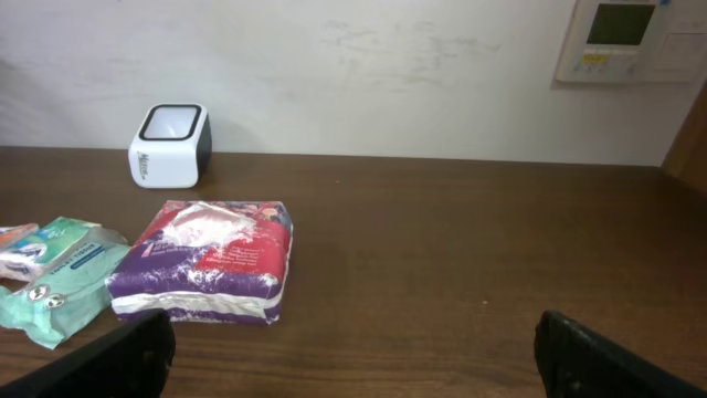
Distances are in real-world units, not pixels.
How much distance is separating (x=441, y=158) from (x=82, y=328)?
54.4 cm

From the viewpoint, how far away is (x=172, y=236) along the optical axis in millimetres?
308

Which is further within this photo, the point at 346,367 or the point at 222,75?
the point at 222,75

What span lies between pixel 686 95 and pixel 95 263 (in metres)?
0.85

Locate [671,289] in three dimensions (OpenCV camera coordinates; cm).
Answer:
(32.7, 9.3, 36.2)

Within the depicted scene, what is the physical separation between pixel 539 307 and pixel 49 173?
26.77 inches

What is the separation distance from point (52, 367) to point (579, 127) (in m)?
0.72

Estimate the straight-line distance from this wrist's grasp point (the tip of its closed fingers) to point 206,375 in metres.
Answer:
0.22

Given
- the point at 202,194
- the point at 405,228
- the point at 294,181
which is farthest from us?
the point at 294,181

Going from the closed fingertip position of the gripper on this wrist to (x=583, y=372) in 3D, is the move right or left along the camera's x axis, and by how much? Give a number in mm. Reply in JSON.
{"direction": "right", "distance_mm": 49}

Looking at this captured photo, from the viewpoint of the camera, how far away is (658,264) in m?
0.40

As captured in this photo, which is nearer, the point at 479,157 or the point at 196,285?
the point at 196,285

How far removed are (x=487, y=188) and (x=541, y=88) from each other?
196 mm

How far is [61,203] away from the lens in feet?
1.51

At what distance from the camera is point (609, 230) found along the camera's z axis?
45.6 cm

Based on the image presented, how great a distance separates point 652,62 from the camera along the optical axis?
1.835ft

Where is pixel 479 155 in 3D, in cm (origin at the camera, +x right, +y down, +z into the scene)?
(23.1, -7.5, 63.8)

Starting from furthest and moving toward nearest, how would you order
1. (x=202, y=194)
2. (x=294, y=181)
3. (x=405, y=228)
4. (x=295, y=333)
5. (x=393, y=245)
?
(x=294, y=181), (x=202, y=194), (x=405, y=228), (x=393, y=245), (x=295, y=333)

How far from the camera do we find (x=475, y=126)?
61.1 cm

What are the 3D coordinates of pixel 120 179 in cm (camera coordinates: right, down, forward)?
(-34.0, -2.7, 52.7)

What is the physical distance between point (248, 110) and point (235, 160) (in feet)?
0.28

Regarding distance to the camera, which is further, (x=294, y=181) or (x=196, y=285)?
(x=294, y=181)

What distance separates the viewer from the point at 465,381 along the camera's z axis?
0.868 ft

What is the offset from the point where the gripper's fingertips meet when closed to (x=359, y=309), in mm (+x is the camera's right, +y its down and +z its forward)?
(9, 66, 229)

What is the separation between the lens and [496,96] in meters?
0.59

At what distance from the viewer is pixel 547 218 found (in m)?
0.47

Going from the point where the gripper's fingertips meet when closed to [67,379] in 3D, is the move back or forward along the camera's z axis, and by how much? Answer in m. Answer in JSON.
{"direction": "back", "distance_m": 0.033}
